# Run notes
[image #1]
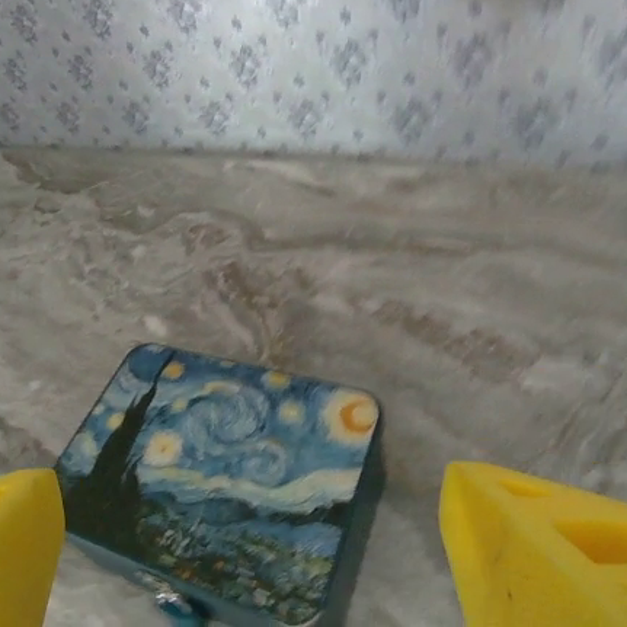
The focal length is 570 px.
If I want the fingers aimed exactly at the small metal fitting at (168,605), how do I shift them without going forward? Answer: left: 44 millimeters, down: 221 millimeters
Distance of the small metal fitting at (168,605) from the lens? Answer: ~306 millimeters
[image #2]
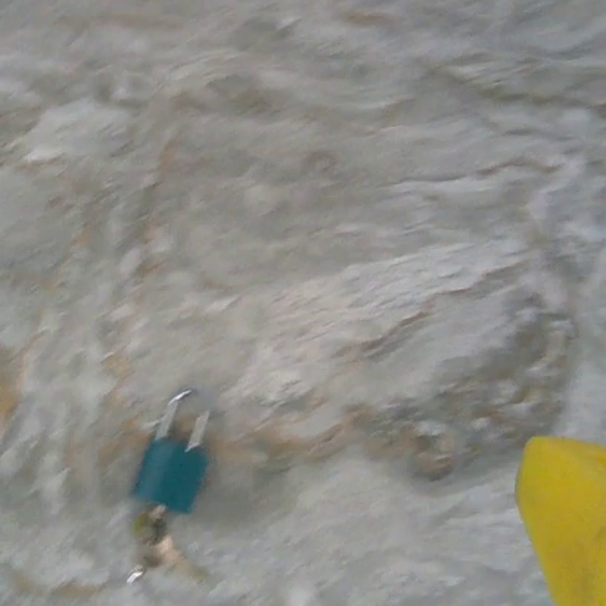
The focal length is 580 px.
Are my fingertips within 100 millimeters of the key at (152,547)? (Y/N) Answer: N
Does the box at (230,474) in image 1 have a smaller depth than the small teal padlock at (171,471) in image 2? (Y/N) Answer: N
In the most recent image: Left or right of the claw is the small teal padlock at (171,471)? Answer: left
